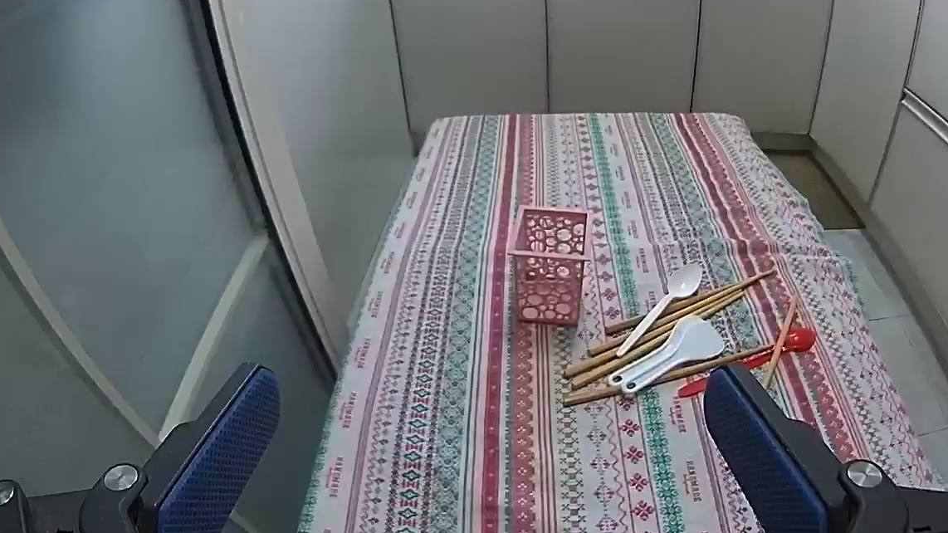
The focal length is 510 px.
Q: Is the pink lattice holder at x=540, y=291 less than 10 centimeters in width? Return a boolean.
A: true
Q: quick one: does the white spoon at x=692, y=340 move right or left to get to the pink lattice holder at x=540, y=291?
A: left
Q: To get to the red spoon at x=798, y=340 in this view, which way must the pink lattice holder at x=540, y=291 slide, left or right?
A: right
